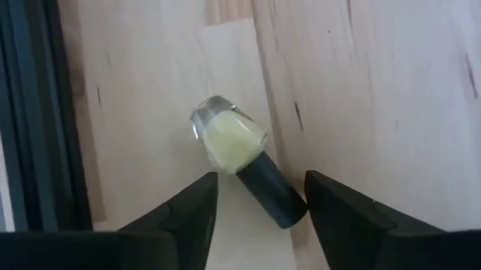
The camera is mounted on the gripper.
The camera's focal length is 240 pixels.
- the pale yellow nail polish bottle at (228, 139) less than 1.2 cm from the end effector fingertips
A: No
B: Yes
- A
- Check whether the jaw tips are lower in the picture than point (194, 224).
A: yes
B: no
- B
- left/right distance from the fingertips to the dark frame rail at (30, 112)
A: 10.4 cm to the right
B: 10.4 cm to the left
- B
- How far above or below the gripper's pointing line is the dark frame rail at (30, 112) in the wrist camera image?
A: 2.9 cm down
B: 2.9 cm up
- B
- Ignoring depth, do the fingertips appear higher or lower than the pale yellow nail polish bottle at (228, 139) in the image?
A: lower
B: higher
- A
